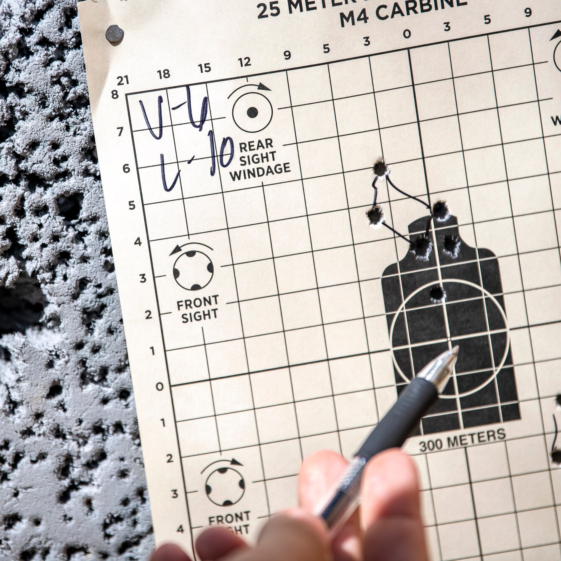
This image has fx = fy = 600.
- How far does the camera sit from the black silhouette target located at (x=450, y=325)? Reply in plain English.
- The black silhouette target located at (x=450, y=325) sits about 217 millimeters away.
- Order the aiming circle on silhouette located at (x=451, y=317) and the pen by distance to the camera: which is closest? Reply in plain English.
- The pen is closer to the camera.
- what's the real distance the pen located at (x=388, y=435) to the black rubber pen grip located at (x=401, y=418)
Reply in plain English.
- ~6 millimeters
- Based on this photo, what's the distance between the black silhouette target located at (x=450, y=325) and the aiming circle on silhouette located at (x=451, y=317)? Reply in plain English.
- Best guess: 3 millimeters.
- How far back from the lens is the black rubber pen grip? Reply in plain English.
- Its depth is about 179 millimeters.
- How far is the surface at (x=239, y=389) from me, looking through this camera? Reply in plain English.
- 216 millimeters from the camera.
